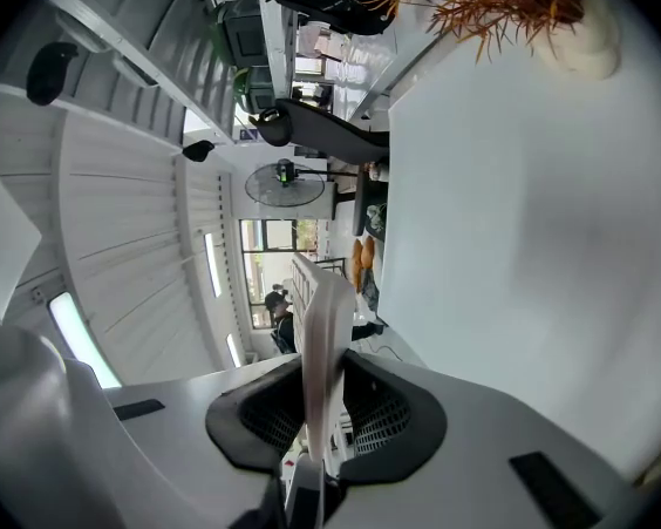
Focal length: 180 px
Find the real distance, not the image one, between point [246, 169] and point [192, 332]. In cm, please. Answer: 381.0 cm.
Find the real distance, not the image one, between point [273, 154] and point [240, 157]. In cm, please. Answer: 84.4 cm.
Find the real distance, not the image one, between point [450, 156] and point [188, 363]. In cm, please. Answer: 377.9 cm.
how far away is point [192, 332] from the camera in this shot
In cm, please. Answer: 256.7 cm.
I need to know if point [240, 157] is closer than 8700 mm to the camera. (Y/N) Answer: Y.
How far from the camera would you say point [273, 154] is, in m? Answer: 3.825 m.
